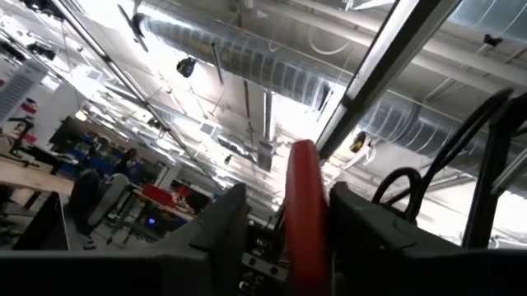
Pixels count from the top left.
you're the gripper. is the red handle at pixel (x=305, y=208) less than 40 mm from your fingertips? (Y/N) Y.
